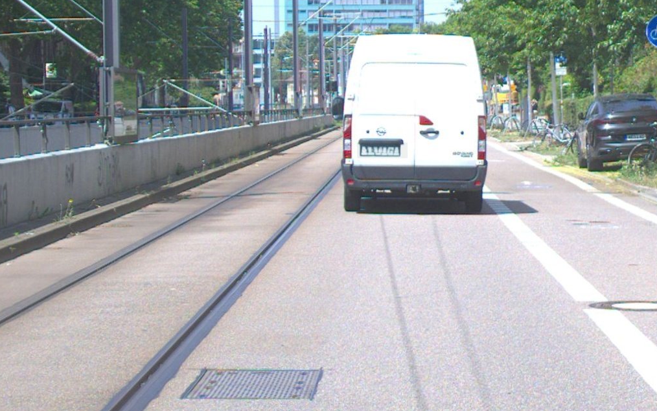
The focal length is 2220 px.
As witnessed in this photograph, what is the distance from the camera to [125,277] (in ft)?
64.8

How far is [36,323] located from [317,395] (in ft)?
14.2

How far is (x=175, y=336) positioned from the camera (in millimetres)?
14554

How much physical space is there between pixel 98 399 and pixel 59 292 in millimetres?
6825

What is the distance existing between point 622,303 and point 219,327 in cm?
341

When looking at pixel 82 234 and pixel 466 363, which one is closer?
pixel 466 363

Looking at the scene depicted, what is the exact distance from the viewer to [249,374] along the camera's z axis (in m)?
12.7

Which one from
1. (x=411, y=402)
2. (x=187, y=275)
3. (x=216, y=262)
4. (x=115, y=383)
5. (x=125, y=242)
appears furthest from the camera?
(x=125, y=242)

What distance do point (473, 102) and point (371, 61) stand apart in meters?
1.49

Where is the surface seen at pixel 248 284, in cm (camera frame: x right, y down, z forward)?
(-68, 66, 1885)

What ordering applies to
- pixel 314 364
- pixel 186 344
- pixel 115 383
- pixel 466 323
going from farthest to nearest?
1. pixel 466 323
2. pixel 186 344
3. pixel 314 364
4. pixel 115 383

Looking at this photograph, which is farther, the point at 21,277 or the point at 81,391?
the point at 21,277

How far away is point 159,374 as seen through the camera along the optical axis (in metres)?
12.9

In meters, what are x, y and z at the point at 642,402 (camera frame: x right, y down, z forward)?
(1.63, 1.02, 11.52)

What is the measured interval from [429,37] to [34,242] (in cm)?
915

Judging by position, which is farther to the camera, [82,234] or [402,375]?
[82,234]

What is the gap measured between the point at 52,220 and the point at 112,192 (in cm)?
588

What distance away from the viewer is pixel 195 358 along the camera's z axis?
13.3 meters

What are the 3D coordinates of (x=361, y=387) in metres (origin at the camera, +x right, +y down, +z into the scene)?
(0.18, 0.97, 12.00)

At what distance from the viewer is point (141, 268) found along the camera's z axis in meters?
20.4

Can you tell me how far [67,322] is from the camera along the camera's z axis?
15.5 metres

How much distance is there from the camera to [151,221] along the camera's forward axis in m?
28.9

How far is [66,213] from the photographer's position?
26.8 meters
